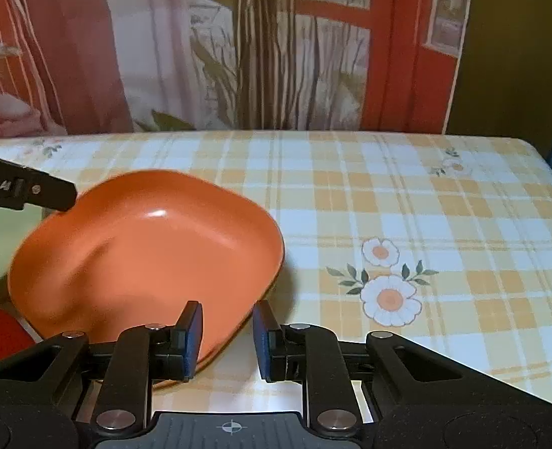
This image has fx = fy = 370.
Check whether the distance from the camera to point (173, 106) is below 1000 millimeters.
yep
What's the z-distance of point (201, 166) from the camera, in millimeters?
330 millimeters
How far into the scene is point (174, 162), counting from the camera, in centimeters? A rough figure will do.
33 centimeters
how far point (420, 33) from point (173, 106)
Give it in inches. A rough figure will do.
12 inches
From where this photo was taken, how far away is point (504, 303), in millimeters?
224 millimeters
